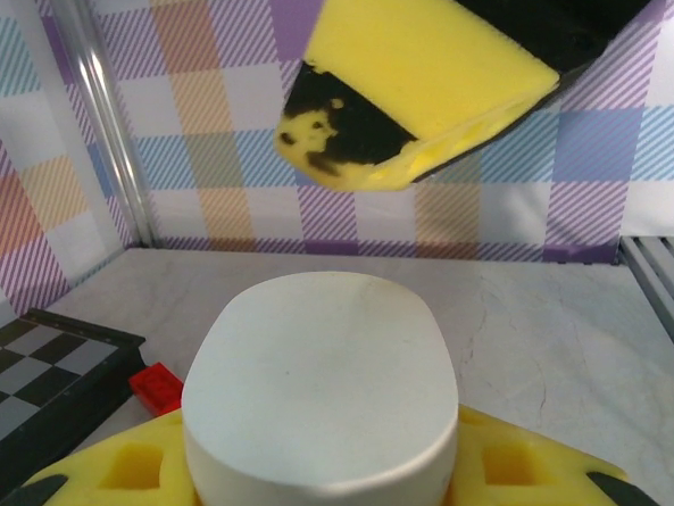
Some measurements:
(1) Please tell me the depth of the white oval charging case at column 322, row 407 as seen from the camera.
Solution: 5.9 cm
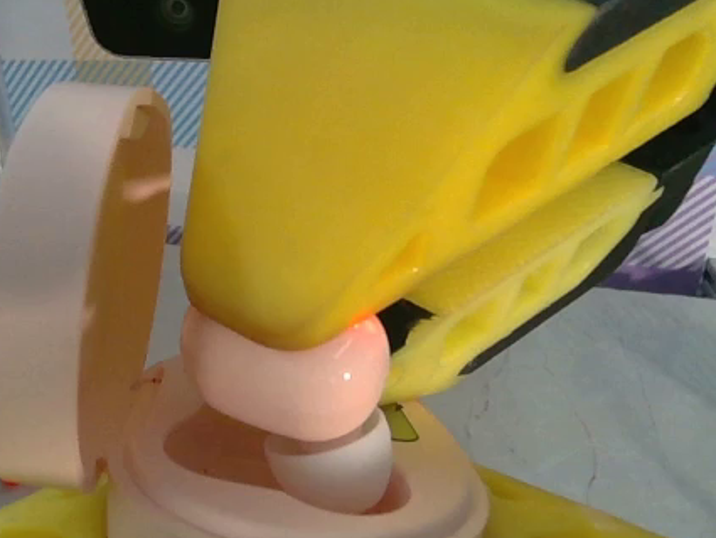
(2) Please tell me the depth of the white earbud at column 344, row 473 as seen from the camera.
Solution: 6.0 cm
